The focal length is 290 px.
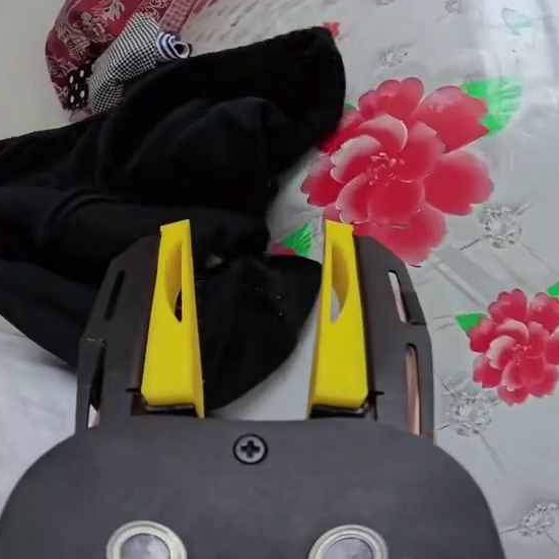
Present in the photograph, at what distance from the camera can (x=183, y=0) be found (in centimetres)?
109.2

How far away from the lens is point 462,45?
24.9cm

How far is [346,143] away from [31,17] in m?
2.440

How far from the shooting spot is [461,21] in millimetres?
246

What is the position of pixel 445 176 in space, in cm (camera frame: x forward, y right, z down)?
(26.1, 17.8, -10.0)

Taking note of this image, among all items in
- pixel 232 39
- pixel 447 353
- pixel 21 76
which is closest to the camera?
pixel 447 353

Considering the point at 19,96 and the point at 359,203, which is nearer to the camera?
the point at 359,203

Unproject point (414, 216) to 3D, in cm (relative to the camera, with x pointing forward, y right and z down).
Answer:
(28.0, 14.3, -6.1)

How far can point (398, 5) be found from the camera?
1.026 ft

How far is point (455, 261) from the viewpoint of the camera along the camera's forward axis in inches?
9.80

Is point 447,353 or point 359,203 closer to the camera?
point 447,353

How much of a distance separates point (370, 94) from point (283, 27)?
1.287 ft

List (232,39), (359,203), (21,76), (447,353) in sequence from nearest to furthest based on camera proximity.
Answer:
1. (447,353)
2. (359,203)
3. (232,39)
4. (21,76)

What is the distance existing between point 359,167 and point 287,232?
12.9 cm

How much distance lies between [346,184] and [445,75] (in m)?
0.195

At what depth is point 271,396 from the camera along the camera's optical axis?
0.338m

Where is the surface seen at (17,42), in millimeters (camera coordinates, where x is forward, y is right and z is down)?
(913, -1731, -1525)

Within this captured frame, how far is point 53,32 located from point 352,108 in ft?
6.435

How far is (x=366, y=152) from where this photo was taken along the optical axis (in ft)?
1.074

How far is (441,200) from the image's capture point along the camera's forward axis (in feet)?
0.861

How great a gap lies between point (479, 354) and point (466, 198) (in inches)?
5.77

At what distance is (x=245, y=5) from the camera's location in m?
0.684

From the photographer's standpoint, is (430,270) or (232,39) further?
(232,39)
